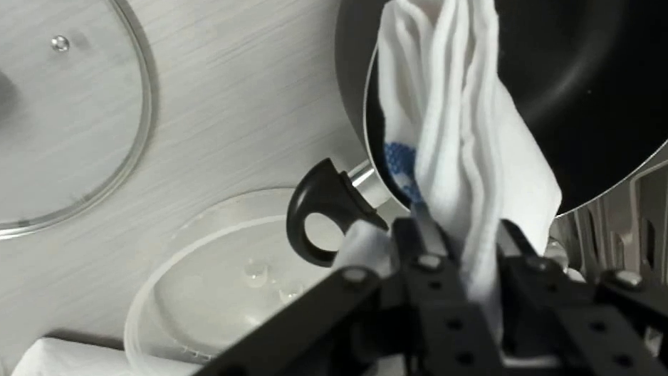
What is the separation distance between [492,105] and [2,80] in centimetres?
31.2

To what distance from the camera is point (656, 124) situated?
1.217 ft

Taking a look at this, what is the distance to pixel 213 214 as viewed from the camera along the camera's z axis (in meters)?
0.434

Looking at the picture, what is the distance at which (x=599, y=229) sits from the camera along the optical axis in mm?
512

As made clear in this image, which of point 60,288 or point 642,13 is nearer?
point 642,13

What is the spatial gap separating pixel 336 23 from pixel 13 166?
243 mm

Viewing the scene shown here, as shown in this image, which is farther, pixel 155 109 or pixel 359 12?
pixel 155 109

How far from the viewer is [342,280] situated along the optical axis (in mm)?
118

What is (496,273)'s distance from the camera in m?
0.136

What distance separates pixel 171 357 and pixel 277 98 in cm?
28.9

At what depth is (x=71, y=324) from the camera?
1.556ft

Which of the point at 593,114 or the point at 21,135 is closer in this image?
the point at 21,135

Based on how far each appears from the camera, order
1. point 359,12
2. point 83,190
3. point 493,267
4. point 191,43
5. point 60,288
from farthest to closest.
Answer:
point 60,288, point 83,190, point 191,43, point 359,12, point 493,267

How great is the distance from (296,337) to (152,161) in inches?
12.98

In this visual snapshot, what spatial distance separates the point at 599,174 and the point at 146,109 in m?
0.336

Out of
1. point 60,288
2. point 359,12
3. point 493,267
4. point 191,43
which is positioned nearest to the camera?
point 493,267

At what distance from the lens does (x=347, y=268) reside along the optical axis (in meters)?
0.122

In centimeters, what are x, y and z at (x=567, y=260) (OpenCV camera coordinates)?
(26.3, 8.1, 58.0)

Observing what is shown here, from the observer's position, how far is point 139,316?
18.34 inches

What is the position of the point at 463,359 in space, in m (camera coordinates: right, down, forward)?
(0.022, 0.029, 0.088)

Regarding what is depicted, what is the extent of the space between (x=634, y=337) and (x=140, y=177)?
0.372 m

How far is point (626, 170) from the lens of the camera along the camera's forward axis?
0.380 metres

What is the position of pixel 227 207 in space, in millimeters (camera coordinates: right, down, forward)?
(-87, 16, 434)
